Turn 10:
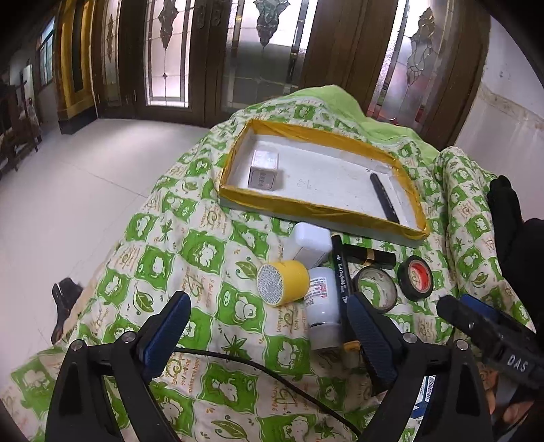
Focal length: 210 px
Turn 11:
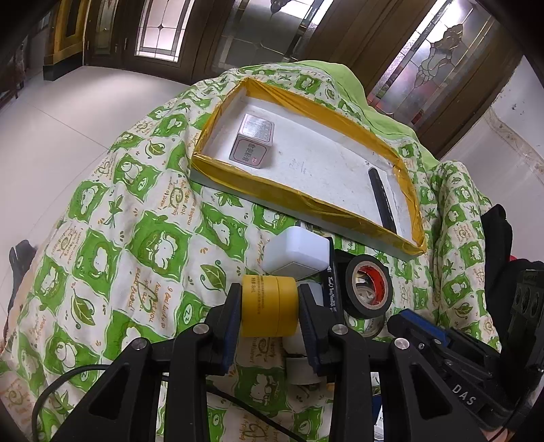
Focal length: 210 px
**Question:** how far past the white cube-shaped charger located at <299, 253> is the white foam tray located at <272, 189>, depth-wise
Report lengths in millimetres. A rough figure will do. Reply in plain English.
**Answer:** The difference in camera distance, the white foam tray located at <272, 189> minus the white cube-shaped charger located at <299, 253>, is 23 mm.

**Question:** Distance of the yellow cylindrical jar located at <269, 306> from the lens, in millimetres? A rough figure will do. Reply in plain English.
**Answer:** The estimated depth of the yellow cylindrical jar located at <269, 306> from the camera is 103 mm.

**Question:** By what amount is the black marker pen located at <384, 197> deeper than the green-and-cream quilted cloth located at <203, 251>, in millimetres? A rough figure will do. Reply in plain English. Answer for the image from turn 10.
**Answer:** The depth of the black marker pen located at <384, 197> exceeds that of the green-and-cream quilted cloth located at <203, 251> by 102 mm.

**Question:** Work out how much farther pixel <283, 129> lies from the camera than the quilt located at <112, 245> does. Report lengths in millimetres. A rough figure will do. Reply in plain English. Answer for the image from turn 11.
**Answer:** The camera's distance to pixel <283, 129> is greater than its distance to the quilt located at <112, 245> by 157 mm.

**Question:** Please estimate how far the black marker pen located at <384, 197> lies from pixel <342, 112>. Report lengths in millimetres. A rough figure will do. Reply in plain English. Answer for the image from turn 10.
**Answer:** From the black marker pen located at <384, 197> to pixel <342, 112> it is 274 mm.

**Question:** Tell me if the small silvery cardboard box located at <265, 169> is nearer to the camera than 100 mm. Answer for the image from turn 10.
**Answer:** no

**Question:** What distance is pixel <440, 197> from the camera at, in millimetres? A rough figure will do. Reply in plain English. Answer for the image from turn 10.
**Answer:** Seen from the camera, pixel <440, 197> lies at a depth of 311 mm.

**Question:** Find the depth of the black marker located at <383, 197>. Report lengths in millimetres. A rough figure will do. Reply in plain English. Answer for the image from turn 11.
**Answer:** Along the camera's viewing axis, the black marker located at <383, 197> is 269 mm out.

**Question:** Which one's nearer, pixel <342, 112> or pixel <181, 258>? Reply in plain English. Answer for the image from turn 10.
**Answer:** Comparing pixel <342, 112> and pixel <181, 258>, the smaller distance from the camera belongs to pixel <181, 258>.

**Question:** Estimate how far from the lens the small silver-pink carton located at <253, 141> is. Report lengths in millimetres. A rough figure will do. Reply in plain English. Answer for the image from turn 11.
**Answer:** The distance between the camera and the small silver-pink carton located at <253, 141> comes out to 182 mm.

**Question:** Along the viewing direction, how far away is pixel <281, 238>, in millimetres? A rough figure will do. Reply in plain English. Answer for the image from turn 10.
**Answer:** Looking through the camera, pixel <281, 238> is about 238 mm away.

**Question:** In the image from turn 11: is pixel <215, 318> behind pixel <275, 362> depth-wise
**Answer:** no

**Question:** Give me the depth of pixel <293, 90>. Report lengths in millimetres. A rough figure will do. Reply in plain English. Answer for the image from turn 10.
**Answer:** The z-distance from the camera to pixel <293, 90> is 1029 mm.

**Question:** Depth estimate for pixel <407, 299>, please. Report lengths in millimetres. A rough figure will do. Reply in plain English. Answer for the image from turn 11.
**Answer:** Relative to the camera, pixel <407, 299> sits at a depth of 217 mm.

